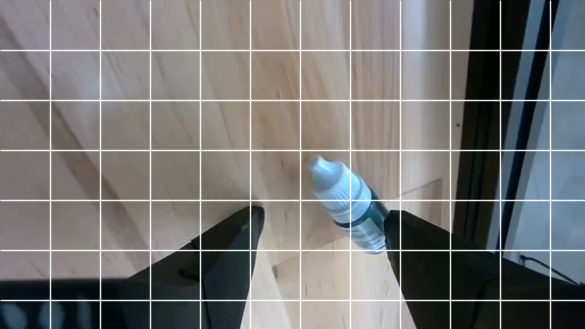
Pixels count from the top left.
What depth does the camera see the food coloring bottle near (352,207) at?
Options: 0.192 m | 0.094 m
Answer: 0.094 m
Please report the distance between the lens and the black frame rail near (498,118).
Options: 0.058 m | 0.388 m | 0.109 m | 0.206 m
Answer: 0.109 m
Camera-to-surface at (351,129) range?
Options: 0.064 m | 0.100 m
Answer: 0.100 m
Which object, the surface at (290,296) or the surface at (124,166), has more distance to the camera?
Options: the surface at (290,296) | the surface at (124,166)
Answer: the surface at (290,296)
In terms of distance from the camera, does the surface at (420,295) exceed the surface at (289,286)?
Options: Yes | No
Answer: No
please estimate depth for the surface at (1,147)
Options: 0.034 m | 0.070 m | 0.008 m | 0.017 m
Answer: 0.070 m
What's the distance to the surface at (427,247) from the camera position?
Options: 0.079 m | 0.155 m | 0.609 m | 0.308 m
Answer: 0.079 m
